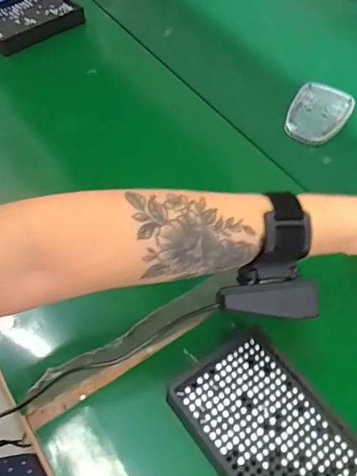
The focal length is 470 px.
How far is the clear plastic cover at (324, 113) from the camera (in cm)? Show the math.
Edge pixels: (330, 86), (306, 144)
True size ≈ 7.6 cm
Size in pixels = √((330 − 306)² + (144 − 86)²) = 63 px
Distance from the camera = focal length × true size / size in pixels = 470 × 7.6 / 63 = 56.7 cm
